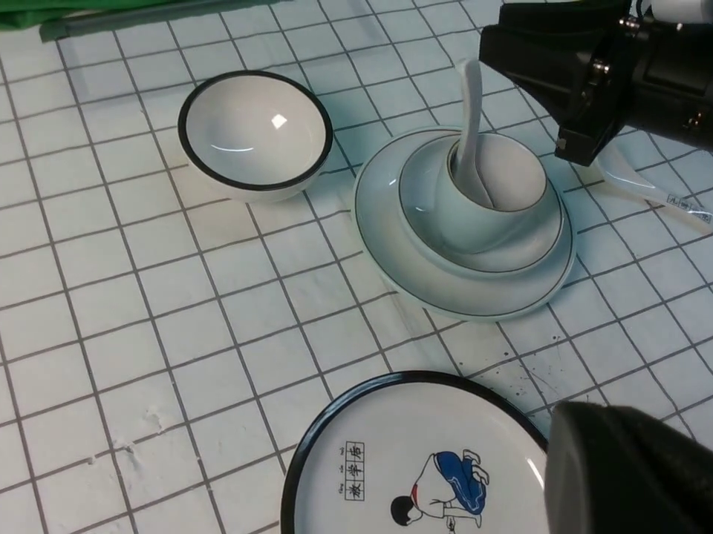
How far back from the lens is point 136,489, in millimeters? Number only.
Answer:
410
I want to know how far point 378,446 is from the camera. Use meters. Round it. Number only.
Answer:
0.44
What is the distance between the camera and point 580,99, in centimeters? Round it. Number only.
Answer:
38
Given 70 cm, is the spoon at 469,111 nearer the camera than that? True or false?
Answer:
true
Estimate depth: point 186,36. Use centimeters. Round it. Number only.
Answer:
60
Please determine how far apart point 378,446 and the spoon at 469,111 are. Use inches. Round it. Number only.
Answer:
9
